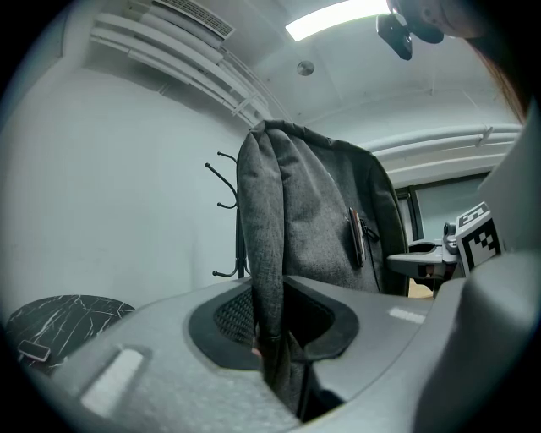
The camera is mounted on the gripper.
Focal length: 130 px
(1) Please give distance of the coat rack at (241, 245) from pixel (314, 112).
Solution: About 8.0 feet
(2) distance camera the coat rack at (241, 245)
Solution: About 1.8 feet
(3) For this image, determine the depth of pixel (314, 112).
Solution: About 5.9 feet
